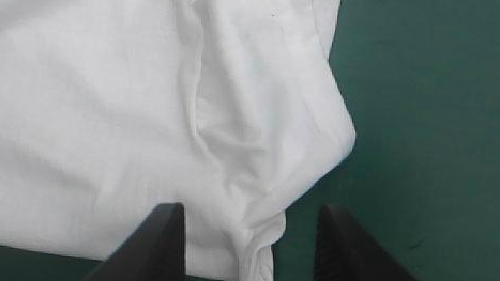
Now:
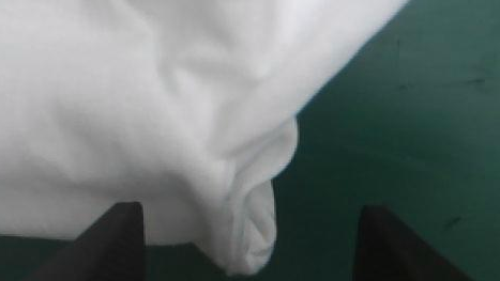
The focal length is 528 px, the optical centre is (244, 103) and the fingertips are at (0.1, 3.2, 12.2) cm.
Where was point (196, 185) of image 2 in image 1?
[235, 238]
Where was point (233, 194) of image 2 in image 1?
[251, 247]
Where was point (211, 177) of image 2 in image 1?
[242, 236]
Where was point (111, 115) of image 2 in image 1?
[200, 203]
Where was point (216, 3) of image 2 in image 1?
[250, 158]
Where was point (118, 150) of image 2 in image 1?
[202, 219]
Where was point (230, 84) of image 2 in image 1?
[254, 194]
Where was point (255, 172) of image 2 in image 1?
[263, 239]
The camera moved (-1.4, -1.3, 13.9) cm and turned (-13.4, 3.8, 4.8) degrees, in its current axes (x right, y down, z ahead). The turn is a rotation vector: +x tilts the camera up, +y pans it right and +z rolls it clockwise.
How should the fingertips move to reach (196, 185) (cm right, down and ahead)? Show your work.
Same point in image 1: (235, 238)
Lens distortion: small
With the camera's turn undone = (235, 238) rotated by (13.4, -3.8, -4.8) degrees = (207, 114)
Disparity in y = 114 − 185 = -71 px
Pixels from centre = 114 − 103 = 11 px
Depth = (focal length × move down − pixels from centre × move ahead) ÷ disparity = (528 × (-1.3) − 11 × 13.9) ÷ (-71) = (-686.4 − 152.9) ÷ (-71) = -839.3 ÷ (-71) = 11.8 cm
Right of the camera = (x − centre x) × depth ÷ focal length = (196 − 244) × 11.8 ÷ 528 = -1.1 cm
Down from the camera = (y − centre y) × depth ÷ focal length = (185 − 103) × 11.8 ÷ 528 = 1.8 cm
Offset = (right, down, depth) − fingertips = (-1.1, 1.8, 11.8) − (0.1, 3.2, 12.2) = (-1.2, -1.4, -0.4) cm
Would closing now pinch that exact spot? maybe
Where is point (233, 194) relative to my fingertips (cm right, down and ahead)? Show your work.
Same point in image 1: (251, 247)
Lens distortion: small
With the camera's turn undone = (251, 247) rotated by (13.4, -3.8, -4.8) degrees = (223, 121)
Disparity in y = 121 − 194 = -73 px
Pixels from centre = 121 − 103 = 18 px
Depth = (focal length × move down − pixels from centre × move ahead) ÷ disparity = (528 × (-1.3) − 18 × 13.9) ÷ (-73) = (-686.4 − 250.2) ÷ (-73) = -936.6 ÷ (-73) = 12.8 cm
Right of the camera = (x − centre x) × depth ÷ focal length = (233 − 244) × 12.8 ÷ 528 = -0.3 cm
Down from the camera = (y − centre y) × depth ÷ focal length = (194 − 103) × 12.8 ÷ 528 = 2.2 cm
Offset = (right, down, depth) − fingertips = (-0.3, 2.2, 12.8) − (0.1, 3.2, 12.2) = (-0.4, -1.0, 0.6) cm
Would closing now pinch that exact spot? maybe
